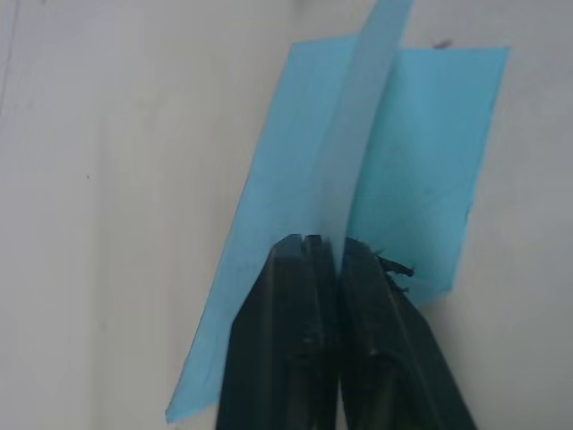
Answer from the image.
Calculate the distance from the spot at <294, 176> to the spot at <503, 265>. Use centimeters. Roughly is fine.
Around 7 cm, point to point.

What's the straight distance from the spot at <399, 132> over to the spot at <290, 192> in centimeters? Roughly is fine.
Estimated: 4 cm.

Is the spot at <264, 161> at less than 19 cm from the camera? Reply YES or NO.
YES

Find the distance between the spot at <243, 182> and the spot at <465, 334>. Use centimeters. Roughly is fine.
Straight line: 9 cm.

Is it the spot at <503, 265> or the spot at <294, 176> that's farther from the camera?
the spot at <294, 176>

depth from camera for the spot at <243, 182>
Use centimeters. Roughly is fine.
It's 13 cm away.

What depth does the camera see the spot at <399, 132> at in centimeters? Roughly is fine.
About 11 cm from the camera.

how about the spot at <290, 192>, is it farther than 30 cm from the camera
Reply YES or NO.
NO

